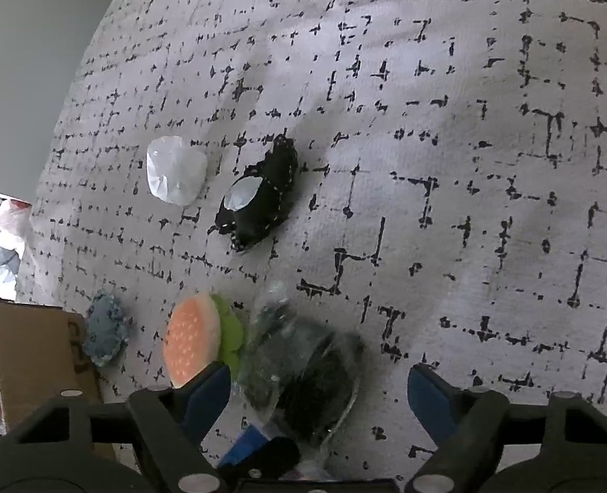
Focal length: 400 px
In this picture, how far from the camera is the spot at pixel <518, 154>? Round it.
I'd estimate 17 centimeters.
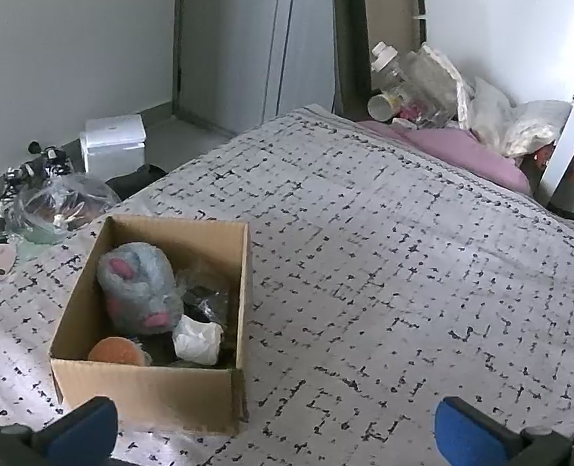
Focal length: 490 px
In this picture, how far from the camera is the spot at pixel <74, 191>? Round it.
I'd estimate 128 centimeters.
